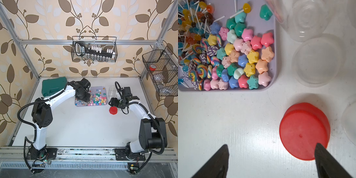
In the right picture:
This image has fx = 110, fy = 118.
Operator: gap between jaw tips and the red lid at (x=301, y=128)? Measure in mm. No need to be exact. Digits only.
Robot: 66
